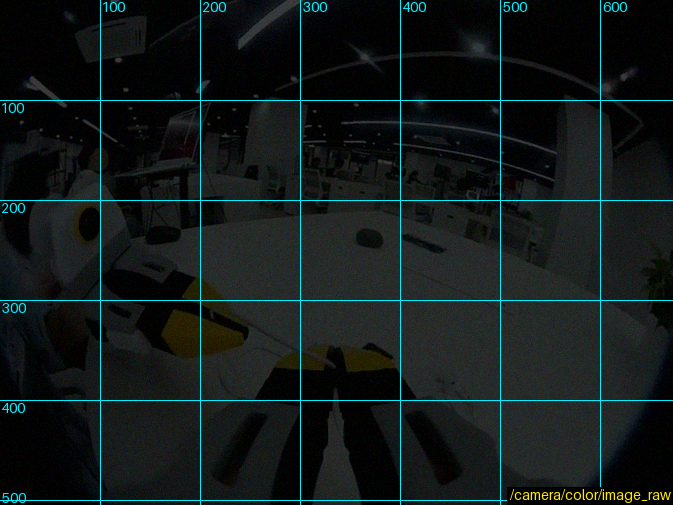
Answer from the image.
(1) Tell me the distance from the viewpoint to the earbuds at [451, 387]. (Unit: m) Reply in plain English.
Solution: From where the picture was taken, the earbuds at [451, 387] are about 0.181 meters away.
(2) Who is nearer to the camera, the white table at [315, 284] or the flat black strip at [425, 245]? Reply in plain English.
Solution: Weighing the white table at [315, 284] against the flat black strip at [425, 245] for camera distance, the nearer is the white table.
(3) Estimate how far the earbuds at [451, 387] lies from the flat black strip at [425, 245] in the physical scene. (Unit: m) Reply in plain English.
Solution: Going straight from the flat black strip at [425, 245] to the earbuds at [451, 387] covers 0.526 meters.
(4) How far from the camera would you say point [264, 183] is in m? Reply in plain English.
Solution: Point [264, 183] lies at roughly 4.313 meters from the camera.
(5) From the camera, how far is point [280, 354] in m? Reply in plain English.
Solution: The estimated depth of point [280, 354] from the camera is 0.212 meters.
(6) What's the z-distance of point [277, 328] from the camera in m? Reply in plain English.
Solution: Point [277, 328] appears at a camera distance of 0.249 meters.
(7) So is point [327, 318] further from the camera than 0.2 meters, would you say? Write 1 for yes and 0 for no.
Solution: 1
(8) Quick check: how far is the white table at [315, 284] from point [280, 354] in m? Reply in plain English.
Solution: The straight-line distance between the white table at [315, 284] and point [280, 354] is 0.163 meters.
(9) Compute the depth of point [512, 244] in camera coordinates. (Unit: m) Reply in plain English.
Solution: The image puts point [512, 244] at a depth of 1.593 meters.
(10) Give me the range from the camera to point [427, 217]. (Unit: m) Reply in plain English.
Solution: The distance from the camera to point [427, 217] is 2.348 meters.
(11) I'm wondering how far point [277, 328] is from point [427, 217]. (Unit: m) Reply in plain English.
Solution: distance from point [427, 217] to point [277, 328] is roughly 2.423 meters
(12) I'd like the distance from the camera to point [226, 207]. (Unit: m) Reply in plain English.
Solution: The camera depth at point [226, 207] is 1.908 meters.
